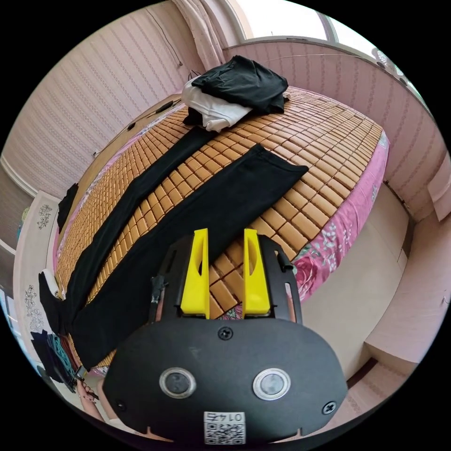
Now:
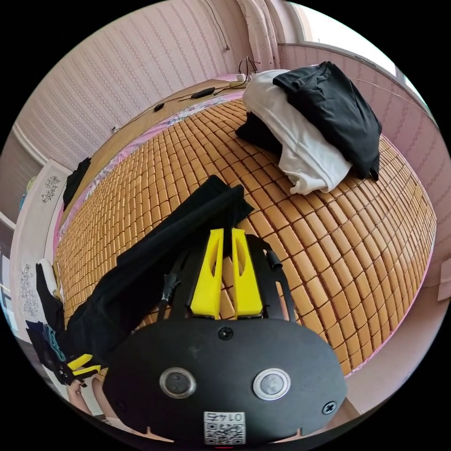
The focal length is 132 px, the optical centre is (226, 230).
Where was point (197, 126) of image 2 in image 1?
[161, 129]
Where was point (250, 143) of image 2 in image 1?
[192, 124]
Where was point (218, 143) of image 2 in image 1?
[173, 132]
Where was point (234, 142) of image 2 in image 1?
[185, 129]
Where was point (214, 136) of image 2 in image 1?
[172, 129]
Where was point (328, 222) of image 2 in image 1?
[236, 138]
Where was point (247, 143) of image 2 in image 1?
[190, 125]
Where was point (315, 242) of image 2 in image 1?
[228, 148]
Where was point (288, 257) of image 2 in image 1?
[211, 159]
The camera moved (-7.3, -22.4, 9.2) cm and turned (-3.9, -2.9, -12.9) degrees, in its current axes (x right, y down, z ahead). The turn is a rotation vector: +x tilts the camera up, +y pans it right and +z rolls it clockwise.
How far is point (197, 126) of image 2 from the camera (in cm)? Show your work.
In image 1: (161, 129)
Lens distortion: too large to triangulate
Depth by eye ≈ 38.2 cm
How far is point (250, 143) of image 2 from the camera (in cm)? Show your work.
In image 1: (192, 124)
Lens distortion: too large to triangulate
Depth by eye ≈ 27.6 cm
